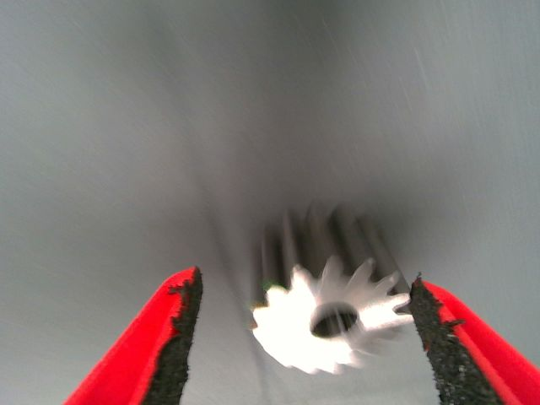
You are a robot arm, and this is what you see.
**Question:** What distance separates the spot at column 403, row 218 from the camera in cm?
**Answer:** The spot at column 403, row 218 appears at a camera distance of 12.1 centimeters.

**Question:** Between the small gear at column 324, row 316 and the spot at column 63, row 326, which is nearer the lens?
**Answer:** Looking at the spot at column 63, row 326 and the small gear at column 324, row 316, the camera sits closer to the small gear at column 324, row 316.

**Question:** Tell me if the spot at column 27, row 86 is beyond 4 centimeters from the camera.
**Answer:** yes

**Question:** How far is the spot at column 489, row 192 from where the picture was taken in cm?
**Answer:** The camera sees the spot at column 489, row 192 at a depth of 11.7 centimeters.

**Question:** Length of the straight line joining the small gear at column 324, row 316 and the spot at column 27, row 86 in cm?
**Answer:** The distance of the small gear at column 324, row 316 from the spot at column 27, row 86 is about 10.5 centimeters.

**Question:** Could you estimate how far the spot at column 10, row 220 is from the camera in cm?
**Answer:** The spot at column 10, row 220 is at a depth of 10.9 centimeters.

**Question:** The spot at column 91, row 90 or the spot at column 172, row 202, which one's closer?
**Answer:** Out of the spot at column 172, row 202 and the spot at column 91, row 90, closest to the camera is the spot at column 91, row 90.

